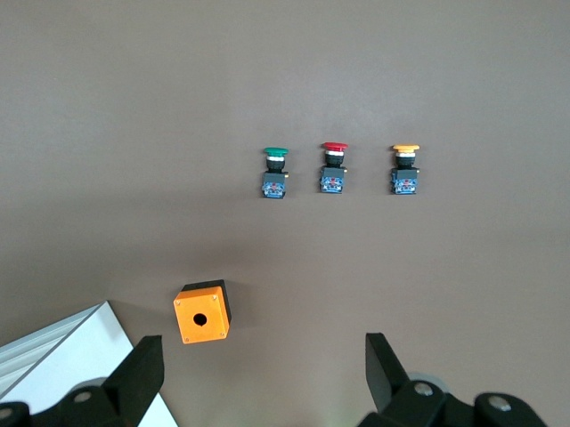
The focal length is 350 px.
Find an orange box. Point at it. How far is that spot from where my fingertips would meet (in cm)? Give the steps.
Where the fingertips would meet: pixel (264, 340), depth ~ 16.4 cm
Orange box: pixel (200, 304), depth ~ 53.9 cm
Forward = object depth - fingertip depth = 53.9 - 16.4 = 37.5 cm
Right of the fingertips ~ -12.4 cm
Down from the fingertips ~ 8.1 cm
Straight-line distance = sqrt(forward**2 + right**2 + down**2) = sqrt(37.5**2 + (-12.4)**2 + 8.1**2) = 40.3 cm
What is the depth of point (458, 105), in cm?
53.7
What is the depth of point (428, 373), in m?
0.64
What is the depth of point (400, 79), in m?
0.53
